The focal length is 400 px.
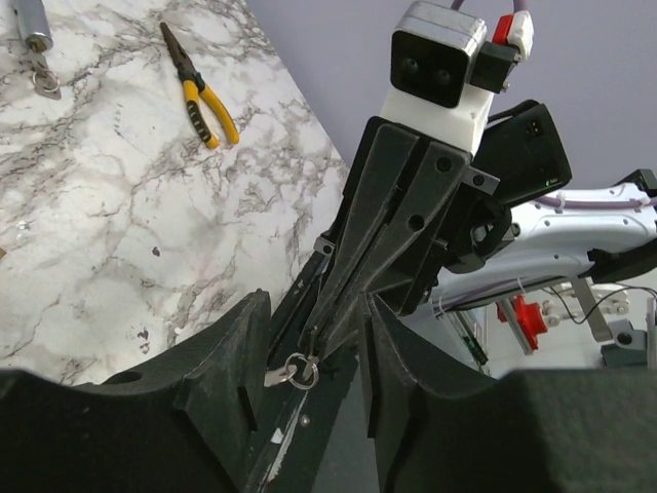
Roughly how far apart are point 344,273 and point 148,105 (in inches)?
13.74

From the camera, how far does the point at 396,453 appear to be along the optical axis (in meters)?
0.076

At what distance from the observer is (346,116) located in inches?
29.09

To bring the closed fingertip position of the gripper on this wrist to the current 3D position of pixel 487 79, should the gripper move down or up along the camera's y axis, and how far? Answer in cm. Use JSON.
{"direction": "up", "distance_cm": 10.5}

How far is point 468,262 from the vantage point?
1.141ft

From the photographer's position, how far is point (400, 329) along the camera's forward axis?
10.5 cm

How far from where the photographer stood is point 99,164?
0.358m

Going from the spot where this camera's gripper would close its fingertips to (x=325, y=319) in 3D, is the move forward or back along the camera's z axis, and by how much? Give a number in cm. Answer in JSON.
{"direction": "forward", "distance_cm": 3.8}

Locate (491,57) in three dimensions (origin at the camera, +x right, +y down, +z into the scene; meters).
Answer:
(0.077, -0.094, 0.193)

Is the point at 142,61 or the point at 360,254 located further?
the point at 142,61

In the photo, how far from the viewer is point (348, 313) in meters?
0.189

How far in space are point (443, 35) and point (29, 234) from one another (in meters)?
0.311

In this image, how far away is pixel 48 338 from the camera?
284mm

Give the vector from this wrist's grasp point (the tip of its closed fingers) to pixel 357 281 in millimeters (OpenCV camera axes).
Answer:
(19, -4, 45)

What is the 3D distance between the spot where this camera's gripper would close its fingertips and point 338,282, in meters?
0.045

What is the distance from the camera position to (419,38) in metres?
0.193

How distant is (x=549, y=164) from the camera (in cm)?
26.1

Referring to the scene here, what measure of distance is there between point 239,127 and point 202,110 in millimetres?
61

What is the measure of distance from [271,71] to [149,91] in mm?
273

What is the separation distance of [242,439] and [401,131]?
0.164m

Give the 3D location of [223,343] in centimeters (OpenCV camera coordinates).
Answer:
(-2.5, 2.1, 9.4)

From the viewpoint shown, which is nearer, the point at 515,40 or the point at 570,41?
the point at 515,40

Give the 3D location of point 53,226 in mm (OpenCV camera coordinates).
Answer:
(-217, -20, 311)

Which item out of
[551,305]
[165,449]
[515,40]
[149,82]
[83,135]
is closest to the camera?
[165,449]

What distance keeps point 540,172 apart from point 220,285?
31.5cm

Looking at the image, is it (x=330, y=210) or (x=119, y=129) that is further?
(x=330, y=210)

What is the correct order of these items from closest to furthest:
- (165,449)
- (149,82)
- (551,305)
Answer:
(165,449), (149,82), (551,305)
